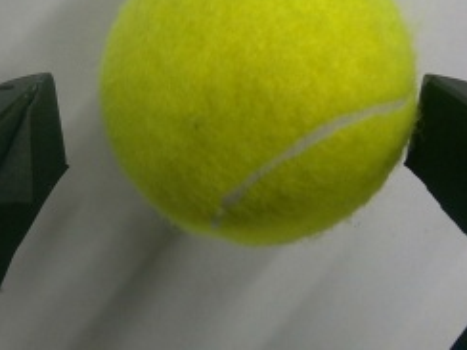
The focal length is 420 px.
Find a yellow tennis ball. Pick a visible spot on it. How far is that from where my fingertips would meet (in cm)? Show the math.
Where the fingertips would meet: pixel (236, 102), depth ≈ 10.8 cm
Yellow tennis ball: pixel (257, 83), depth ≈ 6.3 cm
Ahead = object depth - fingertip depth = 6.3 - 10.8 = -4.5 cm
Right of the fingertips ≈ 0.1 cm
Down from the fingertips ≈ -0.1 cm
Distance = sqrt(ahead^2 + right^2 + down^2) = sqrt((-4.5)^2 + 0.1^2 + (-0.1)^2) = 4.5 cm
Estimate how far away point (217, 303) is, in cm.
13.5
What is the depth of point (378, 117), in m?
0.068
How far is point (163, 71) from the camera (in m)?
0.067
